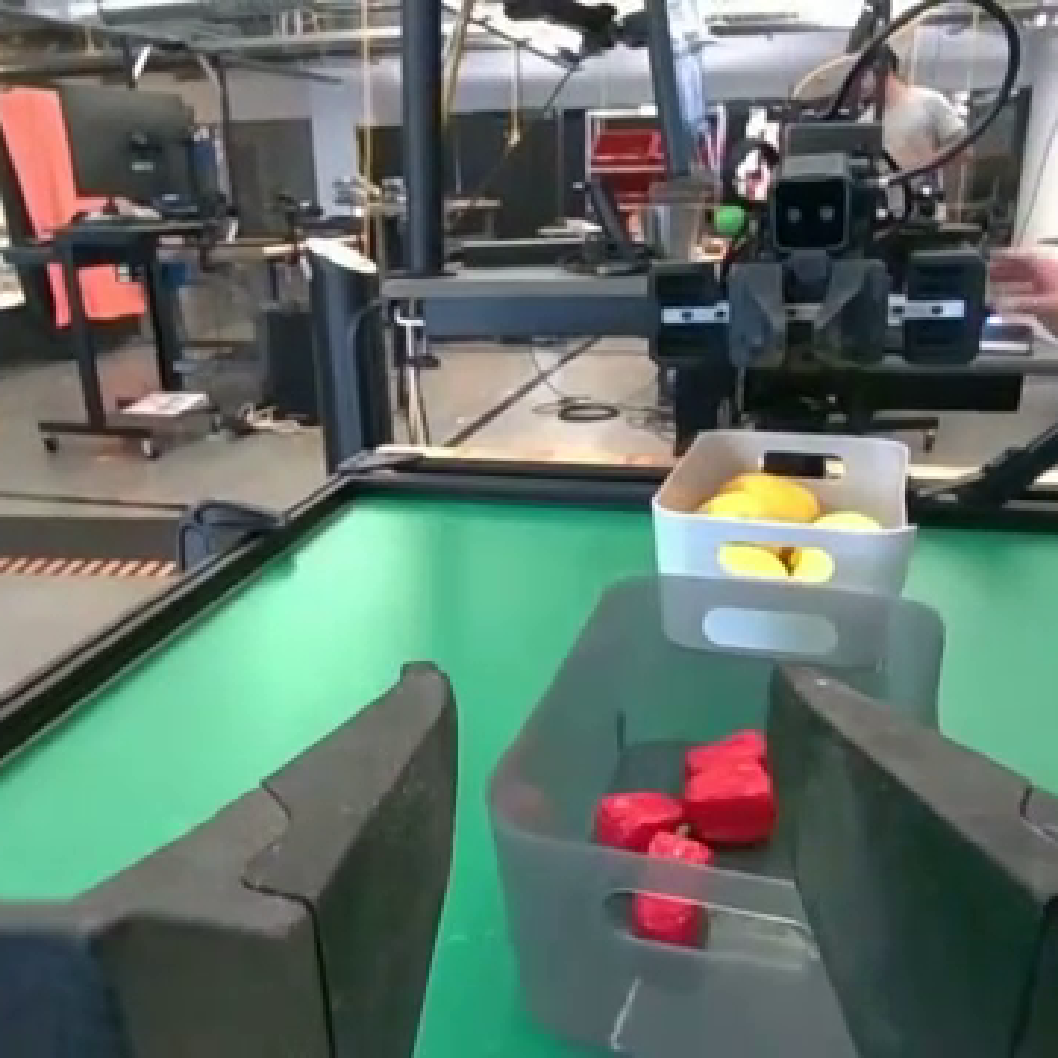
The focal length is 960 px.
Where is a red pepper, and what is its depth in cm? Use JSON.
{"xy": [633, 812], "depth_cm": 35.7}
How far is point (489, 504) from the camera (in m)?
0.796
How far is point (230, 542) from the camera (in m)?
0.690
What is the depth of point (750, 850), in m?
0.371
